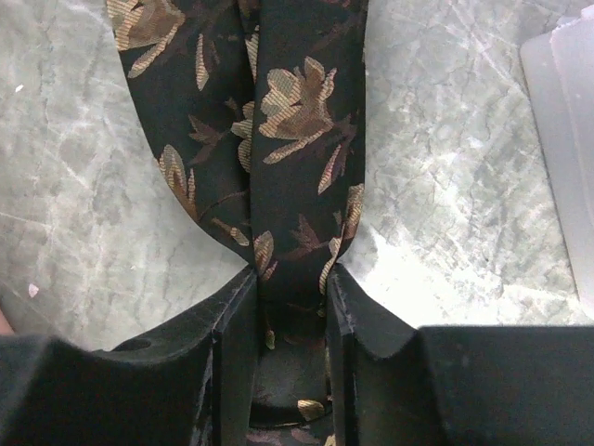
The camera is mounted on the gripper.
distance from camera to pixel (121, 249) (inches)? 6.0 in
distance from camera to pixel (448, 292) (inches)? 6.0 in
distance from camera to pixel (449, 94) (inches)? 5.3 in
